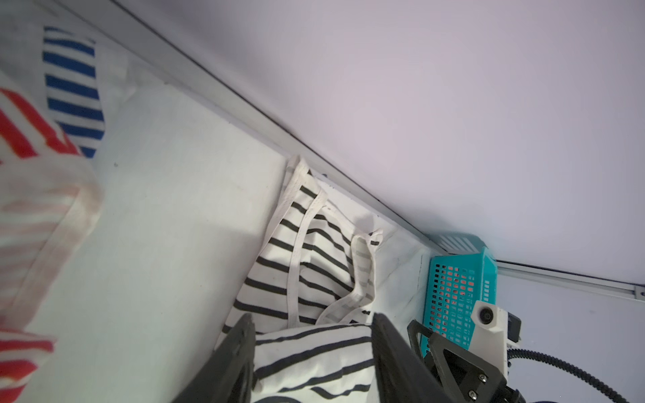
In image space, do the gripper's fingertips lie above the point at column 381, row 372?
yes
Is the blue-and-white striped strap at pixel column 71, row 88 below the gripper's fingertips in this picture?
no
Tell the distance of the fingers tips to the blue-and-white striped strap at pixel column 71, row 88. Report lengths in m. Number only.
0.156
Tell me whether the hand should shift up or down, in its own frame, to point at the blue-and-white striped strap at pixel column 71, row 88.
up
